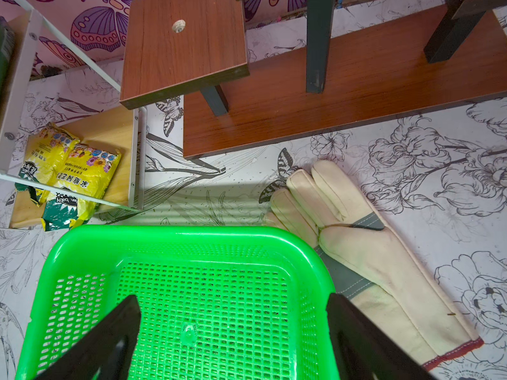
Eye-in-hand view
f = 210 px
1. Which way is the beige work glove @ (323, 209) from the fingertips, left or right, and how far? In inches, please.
Roughly 4.6 inches to the right.
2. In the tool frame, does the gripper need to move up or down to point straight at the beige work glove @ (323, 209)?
For pointing at the beige work glove @ (323, 209), the required vertical shift in the gripper frame is down.
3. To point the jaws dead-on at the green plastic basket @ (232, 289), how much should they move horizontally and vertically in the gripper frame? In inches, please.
It's 0.2 inches to the left and 6.9 inches down in the gripper's frame.
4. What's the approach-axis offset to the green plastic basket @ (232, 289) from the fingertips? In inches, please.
Something like 5.9 inches.
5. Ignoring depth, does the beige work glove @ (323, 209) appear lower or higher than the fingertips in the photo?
The beige work glove @ (323, 209) is higher in the photo.
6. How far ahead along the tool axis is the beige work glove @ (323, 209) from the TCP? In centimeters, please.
About 18.4 centimeters.
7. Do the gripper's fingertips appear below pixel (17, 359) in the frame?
No.
